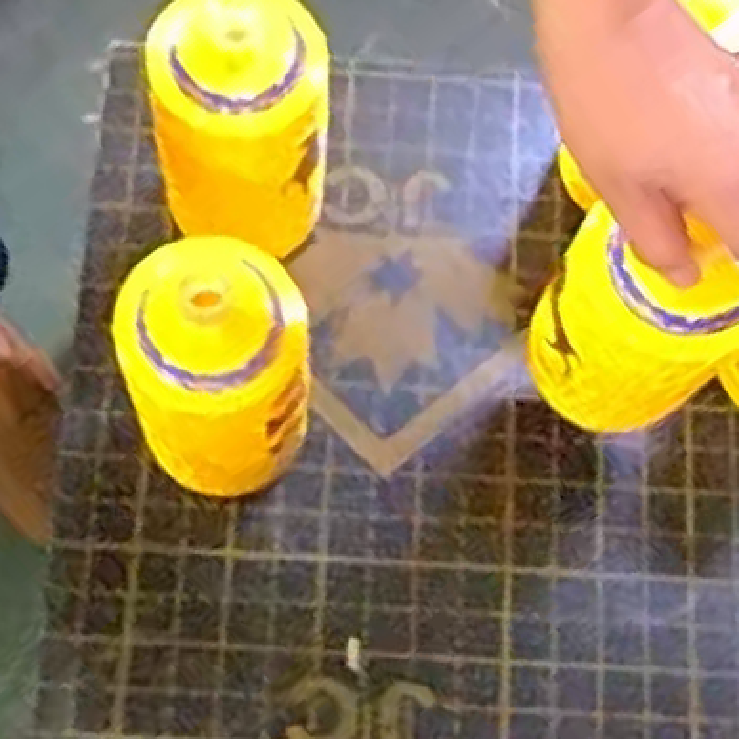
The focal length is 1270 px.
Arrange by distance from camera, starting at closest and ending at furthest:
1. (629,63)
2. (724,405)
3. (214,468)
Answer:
1. (629,63)
2. (214,468)
3. (724,405)

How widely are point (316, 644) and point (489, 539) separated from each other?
116mm

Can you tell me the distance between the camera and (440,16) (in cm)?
126.6

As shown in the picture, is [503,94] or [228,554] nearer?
[228,554]

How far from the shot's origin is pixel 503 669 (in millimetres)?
695

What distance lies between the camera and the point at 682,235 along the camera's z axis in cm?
50.8

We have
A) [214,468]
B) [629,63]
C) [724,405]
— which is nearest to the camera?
[629,63]

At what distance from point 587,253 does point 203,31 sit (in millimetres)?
217

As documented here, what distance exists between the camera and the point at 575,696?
27.26 inches

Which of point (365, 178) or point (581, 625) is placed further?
point (365, 178)

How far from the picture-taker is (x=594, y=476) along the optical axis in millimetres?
741

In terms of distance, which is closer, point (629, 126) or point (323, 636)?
point (629, 126)

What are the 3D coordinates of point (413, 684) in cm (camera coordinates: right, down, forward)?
(2.4, 17.5, 69.2)

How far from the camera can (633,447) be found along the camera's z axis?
747 mm

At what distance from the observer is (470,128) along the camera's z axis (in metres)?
0.81

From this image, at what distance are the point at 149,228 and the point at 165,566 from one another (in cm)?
20.7

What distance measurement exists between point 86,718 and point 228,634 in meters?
0.09

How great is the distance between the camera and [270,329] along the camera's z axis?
0.59m

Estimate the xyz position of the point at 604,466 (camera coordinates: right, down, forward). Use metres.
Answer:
(0.138, 0.058, 0.743)

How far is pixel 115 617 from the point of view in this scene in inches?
27.37

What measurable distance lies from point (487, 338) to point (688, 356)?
0.774 ft

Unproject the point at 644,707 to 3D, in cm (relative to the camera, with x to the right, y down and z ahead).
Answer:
(15.3, 18.9, 69.4)

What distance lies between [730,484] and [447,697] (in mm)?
212
